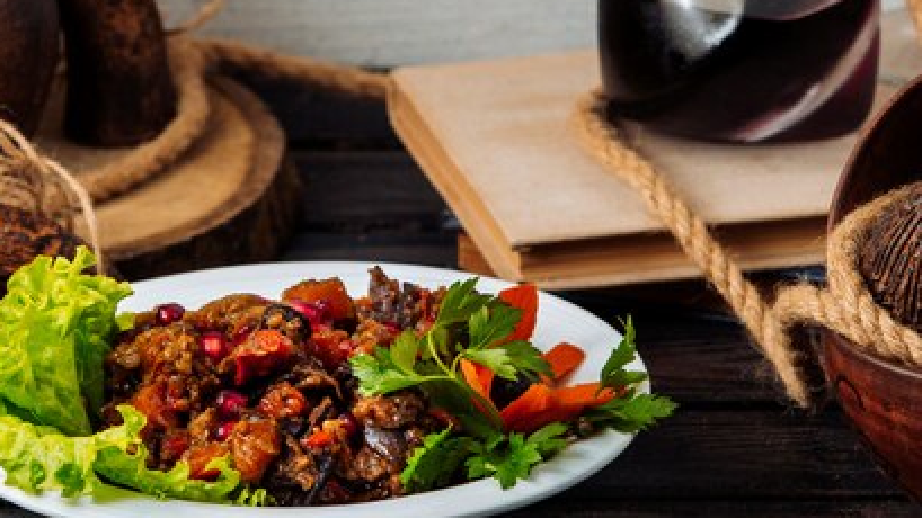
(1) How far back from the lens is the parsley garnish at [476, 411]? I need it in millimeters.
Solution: About 1061mm
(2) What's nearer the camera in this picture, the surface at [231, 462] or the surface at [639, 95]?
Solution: The surface at [231, 462]
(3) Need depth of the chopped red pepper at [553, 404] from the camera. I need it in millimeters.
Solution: About 1066mm
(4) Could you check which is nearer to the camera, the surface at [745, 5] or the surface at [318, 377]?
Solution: The surface at [318, 377]
